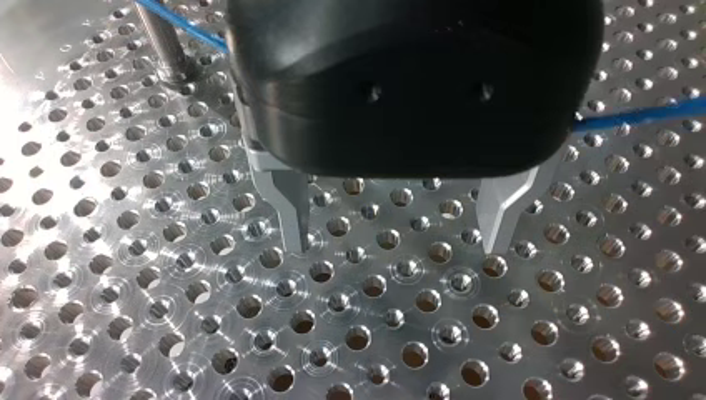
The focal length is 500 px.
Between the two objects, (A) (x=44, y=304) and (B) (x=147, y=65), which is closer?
(A) (x=44, y=304)

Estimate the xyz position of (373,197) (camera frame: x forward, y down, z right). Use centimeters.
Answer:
(20.3, -0.7, 0.6)

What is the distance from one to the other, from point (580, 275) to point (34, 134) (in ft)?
0.771

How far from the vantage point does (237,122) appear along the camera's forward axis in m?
0.227

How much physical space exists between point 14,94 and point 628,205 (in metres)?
0.276

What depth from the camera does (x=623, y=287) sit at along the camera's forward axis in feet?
0.593

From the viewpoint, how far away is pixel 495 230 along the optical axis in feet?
0.529

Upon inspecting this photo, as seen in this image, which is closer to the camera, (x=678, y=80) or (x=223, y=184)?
(x=223, y=184)

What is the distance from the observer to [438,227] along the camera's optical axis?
19.5cm

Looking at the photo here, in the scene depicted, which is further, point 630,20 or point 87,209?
point 630,20

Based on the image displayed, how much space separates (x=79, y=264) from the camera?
19.1cm

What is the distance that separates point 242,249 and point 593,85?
6.75 inches

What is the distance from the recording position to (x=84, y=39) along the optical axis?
256 millimetres

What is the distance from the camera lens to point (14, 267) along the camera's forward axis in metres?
0.191

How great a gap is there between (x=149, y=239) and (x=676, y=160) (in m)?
0.214

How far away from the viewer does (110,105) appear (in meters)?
0.232

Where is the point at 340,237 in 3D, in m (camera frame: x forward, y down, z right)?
(0.194, 0.008, -0.007)
